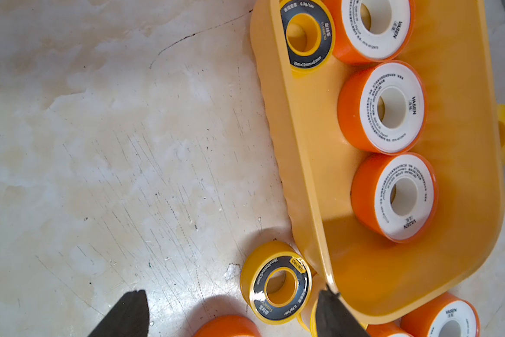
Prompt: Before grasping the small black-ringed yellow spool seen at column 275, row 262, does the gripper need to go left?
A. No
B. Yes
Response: A. No

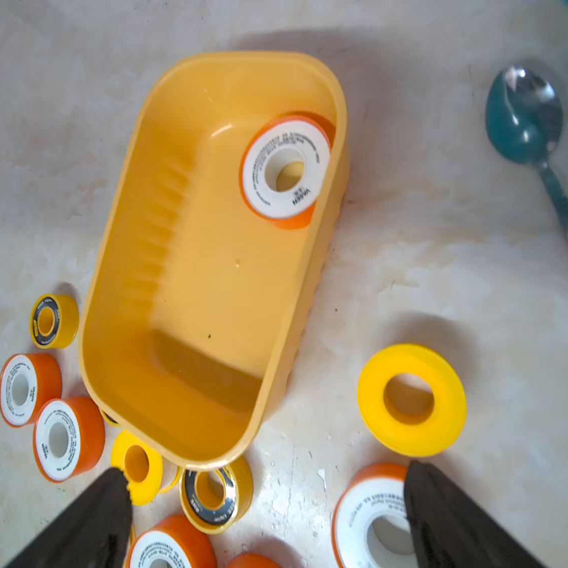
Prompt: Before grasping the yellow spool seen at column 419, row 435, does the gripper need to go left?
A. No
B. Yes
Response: A. No

